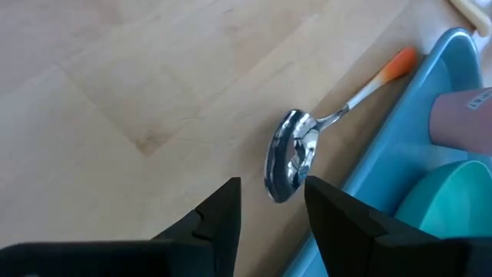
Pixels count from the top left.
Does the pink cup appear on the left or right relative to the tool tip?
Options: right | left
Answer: right
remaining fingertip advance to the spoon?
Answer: 0.9 cm
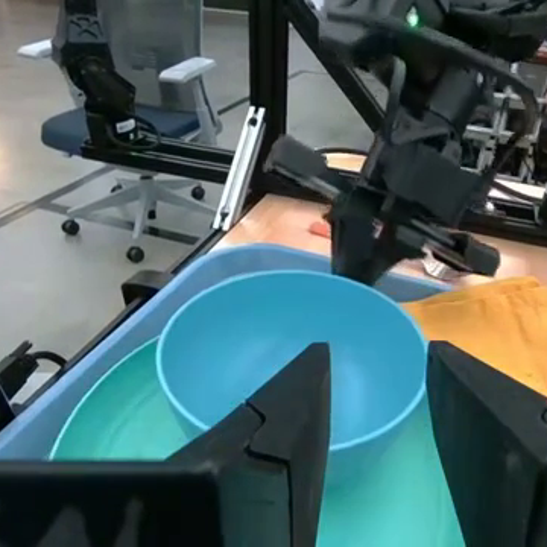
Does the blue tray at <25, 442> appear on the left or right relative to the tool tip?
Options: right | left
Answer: left
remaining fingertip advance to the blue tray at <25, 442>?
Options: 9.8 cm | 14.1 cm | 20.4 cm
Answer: 14.1 cm
